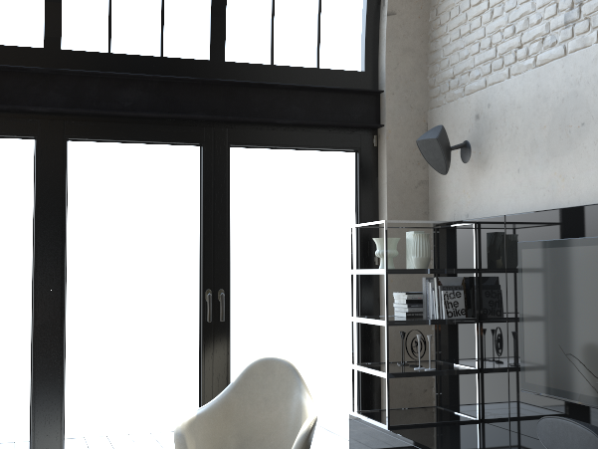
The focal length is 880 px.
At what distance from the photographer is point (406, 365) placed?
17.4 ft

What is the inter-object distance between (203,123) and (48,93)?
96 cm

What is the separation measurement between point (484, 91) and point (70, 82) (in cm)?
250

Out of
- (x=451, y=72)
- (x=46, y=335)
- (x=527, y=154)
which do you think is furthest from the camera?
(x=451, y=72)

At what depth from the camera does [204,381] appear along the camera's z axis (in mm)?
5559

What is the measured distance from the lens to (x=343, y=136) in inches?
233

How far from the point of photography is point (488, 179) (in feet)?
17.0

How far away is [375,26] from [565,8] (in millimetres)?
1785

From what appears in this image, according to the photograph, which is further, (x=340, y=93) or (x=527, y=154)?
(x=340, y=93)

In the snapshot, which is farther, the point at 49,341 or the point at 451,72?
the point at 451,72

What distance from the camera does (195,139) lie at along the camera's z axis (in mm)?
5624

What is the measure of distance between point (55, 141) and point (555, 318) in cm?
309

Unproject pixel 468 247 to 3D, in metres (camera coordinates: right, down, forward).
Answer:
(1.01, 0.14, 5.22)

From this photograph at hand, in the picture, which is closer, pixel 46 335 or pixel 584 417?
pixel 584 417

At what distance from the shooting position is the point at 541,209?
463cm

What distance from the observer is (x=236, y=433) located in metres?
4.90

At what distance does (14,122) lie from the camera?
531 cm

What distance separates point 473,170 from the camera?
17.6 ft

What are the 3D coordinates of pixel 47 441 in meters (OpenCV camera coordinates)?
(-1.48, 1.28, 5.26)

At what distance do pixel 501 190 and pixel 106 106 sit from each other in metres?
2.44

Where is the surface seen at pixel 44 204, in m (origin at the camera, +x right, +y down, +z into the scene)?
(-1.52, -0.12, 5.33)

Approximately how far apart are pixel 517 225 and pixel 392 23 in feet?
6.23

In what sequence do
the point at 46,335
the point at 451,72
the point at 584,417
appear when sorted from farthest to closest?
the point at 451,72
the point at 46,335
the point at 584,417
